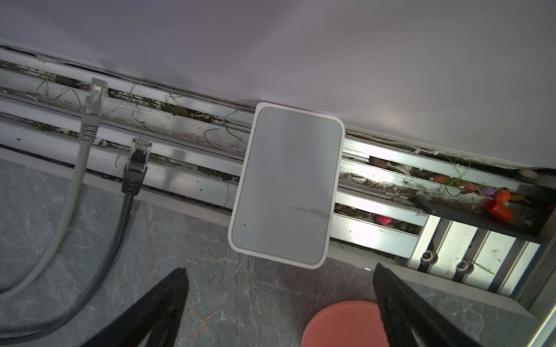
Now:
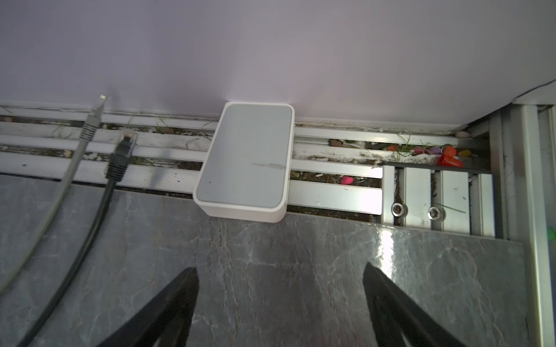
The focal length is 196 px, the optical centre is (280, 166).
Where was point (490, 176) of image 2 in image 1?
[537, 246]
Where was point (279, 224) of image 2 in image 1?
hidden
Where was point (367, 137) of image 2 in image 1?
[416, 163]
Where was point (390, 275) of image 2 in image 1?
hidden
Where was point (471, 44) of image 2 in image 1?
out of view
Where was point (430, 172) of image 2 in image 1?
[476, 230]
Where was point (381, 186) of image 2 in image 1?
[419, 233]
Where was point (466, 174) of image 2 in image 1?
[513, 239]
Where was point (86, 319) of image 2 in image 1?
[127, 300]
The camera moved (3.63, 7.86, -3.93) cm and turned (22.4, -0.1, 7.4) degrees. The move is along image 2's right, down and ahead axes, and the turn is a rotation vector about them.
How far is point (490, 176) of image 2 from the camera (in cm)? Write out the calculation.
In image 1: (537, 246)
Lens distortion: small
Without the rotation = (537, 246) rotated by (-22.4, 0.1, -7.4) degrees = (618, 310)
Disparity in y = 310 - 176 = 134 px
Pixels from centre = 310 - 166 = 144 px
Depth = (focal length * move down - pixels from centre * move ahead) / disparity = (196 * 7.86 - 144 * (-3.93)) / 134 = (1540.56 - (-565.92)) / 134 = 2106.48 / 134 = 15.7 cm
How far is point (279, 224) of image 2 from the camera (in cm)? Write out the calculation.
In image 1: hidden, so can't triangulate
Estimated depth ~ 15.7 cm
